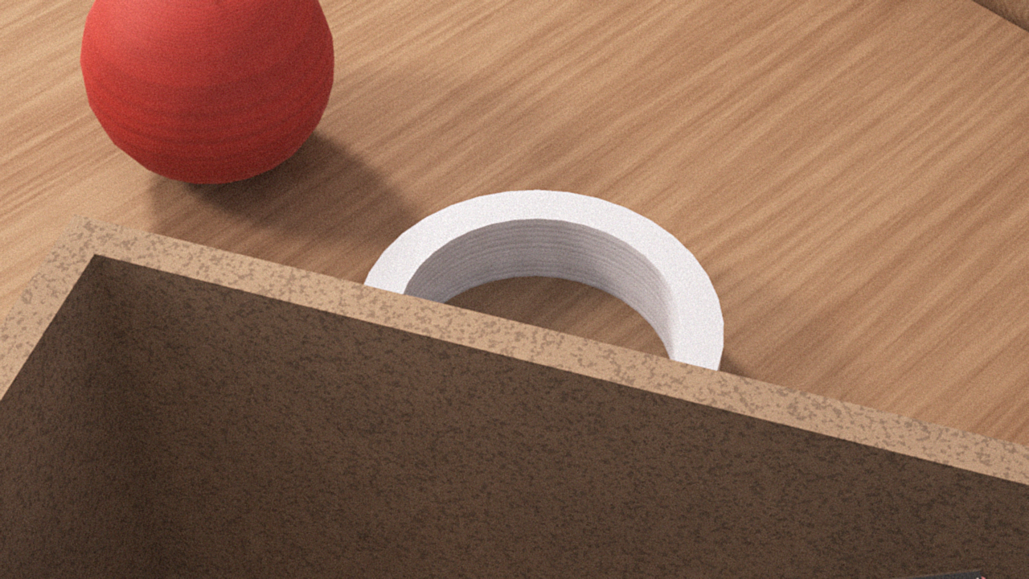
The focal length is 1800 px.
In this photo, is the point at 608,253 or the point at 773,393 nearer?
the point at 773,393

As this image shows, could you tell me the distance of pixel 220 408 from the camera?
389mm

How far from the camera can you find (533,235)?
0.510m

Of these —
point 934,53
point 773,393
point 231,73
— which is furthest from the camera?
point 934,53

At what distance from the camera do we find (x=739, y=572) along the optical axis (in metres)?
0.375

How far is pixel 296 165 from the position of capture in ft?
1.810

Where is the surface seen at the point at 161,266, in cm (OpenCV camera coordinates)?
(-7.1, -0.5, 36.0)

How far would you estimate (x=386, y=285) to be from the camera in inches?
19.16

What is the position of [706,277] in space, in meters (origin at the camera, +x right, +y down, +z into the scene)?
(0.052, -0.003, 0.490)

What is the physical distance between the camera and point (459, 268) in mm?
510

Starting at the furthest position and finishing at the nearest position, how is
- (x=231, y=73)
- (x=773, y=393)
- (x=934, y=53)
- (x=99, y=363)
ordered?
(x=934, y=53)
(x=231, y=73)
(x=99, y=363)
(x=773, y=393)

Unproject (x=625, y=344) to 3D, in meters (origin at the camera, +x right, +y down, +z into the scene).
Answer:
(0.031, 0.015, 0.505)

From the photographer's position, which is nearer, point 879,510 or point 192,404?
point 879,510

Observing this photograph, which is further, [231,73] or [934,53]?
[934,53]

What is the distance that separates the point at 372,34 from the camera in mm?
593

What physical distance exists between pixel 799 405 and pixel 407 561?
4.48 inches

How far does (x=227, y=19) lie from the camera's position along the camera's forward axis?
499mm

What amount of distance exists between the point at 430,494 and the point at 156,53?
17.4 cm

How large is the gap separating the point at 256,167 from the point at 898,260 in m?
0.190

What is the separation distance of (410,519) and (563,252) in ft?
0.448

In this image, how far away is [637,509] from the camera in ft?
1.212

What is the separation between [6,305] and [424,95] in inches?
5.81

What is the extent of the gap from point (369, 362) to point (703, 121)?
23.6 cm
